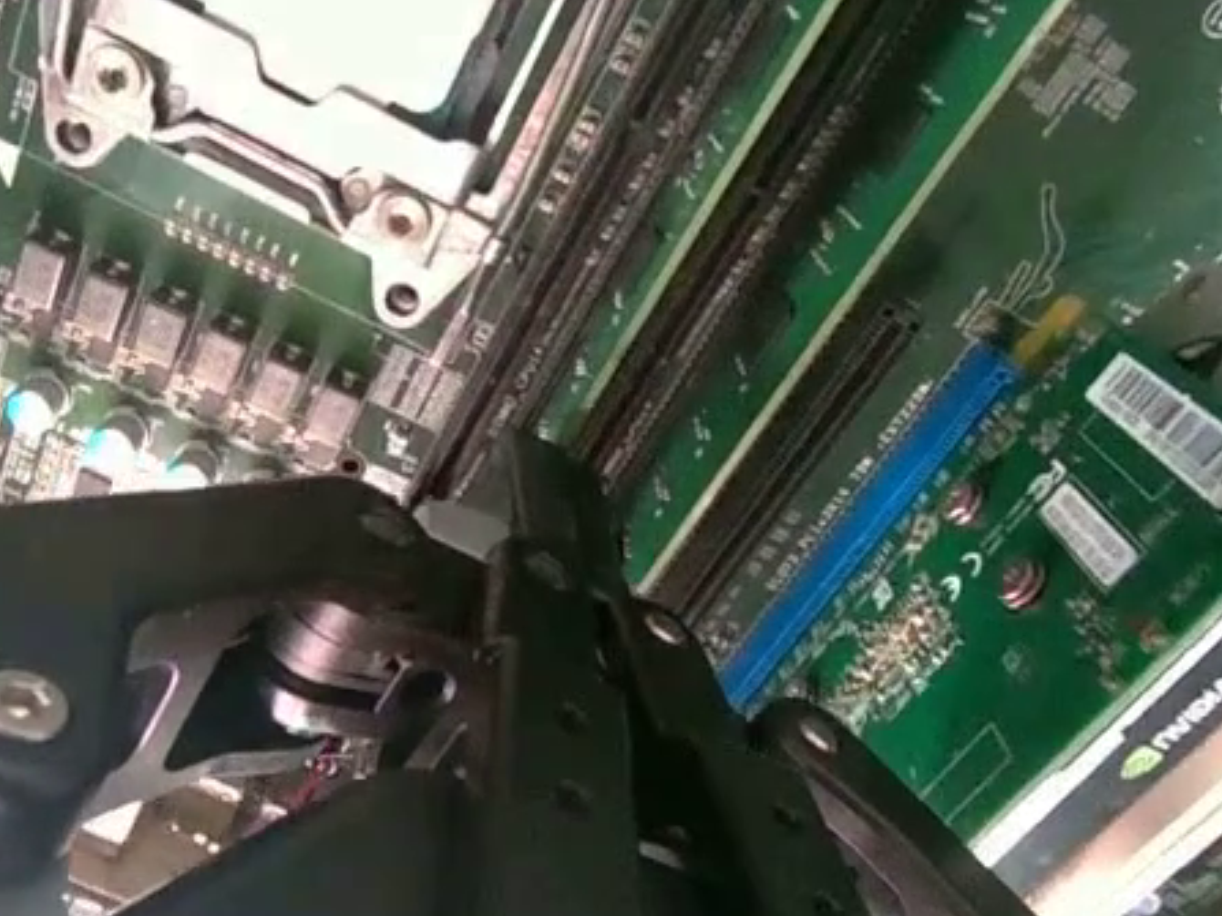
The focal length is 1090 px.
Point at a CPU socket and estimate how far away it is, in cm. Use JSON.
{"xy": [323, 17], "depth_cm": 14.9}
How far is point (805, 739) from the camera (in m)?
0.121
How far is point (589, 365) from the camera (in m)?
0.175
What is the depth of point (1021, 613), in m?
0.138
